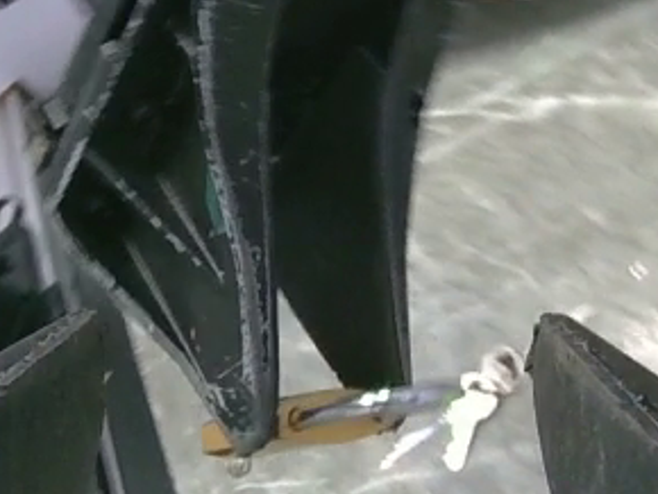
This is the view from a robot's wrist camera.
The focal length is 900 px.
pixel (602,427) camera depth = 11.0 centimeters
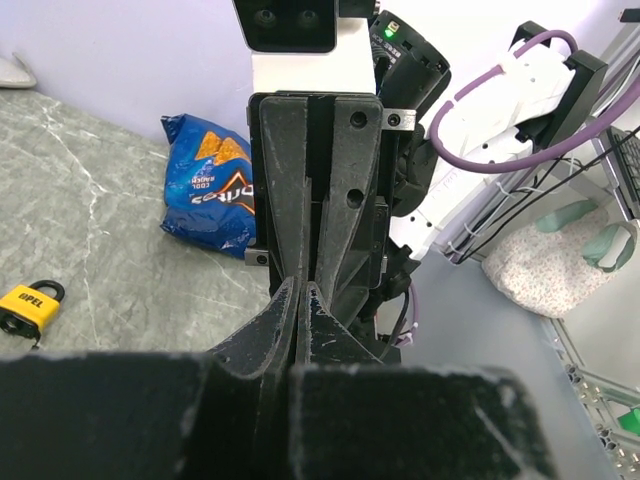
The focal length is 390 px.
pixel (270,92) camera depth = 17.9 centimeters
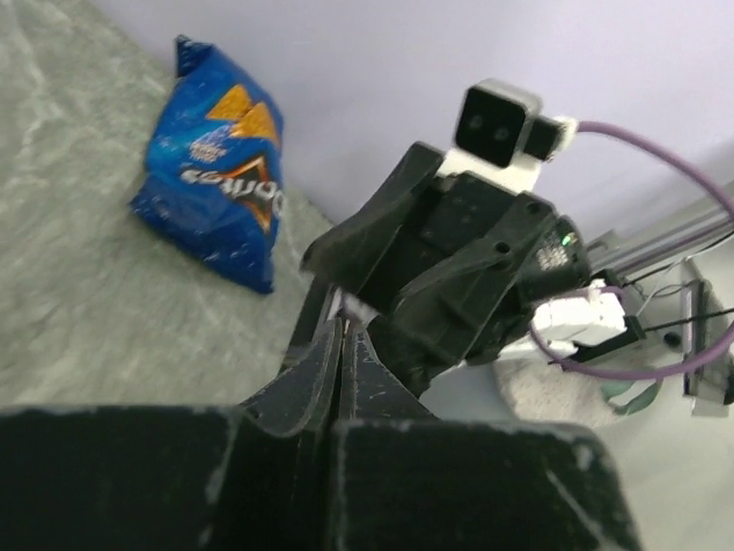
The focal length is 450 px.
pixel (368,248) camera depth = 23.2 centimeters
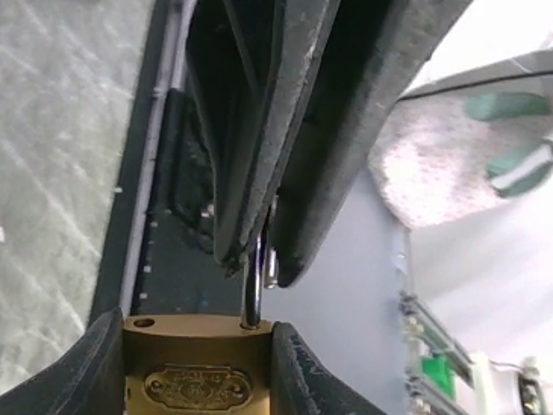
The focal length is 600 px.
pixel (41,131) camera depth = 36.6 centimeters
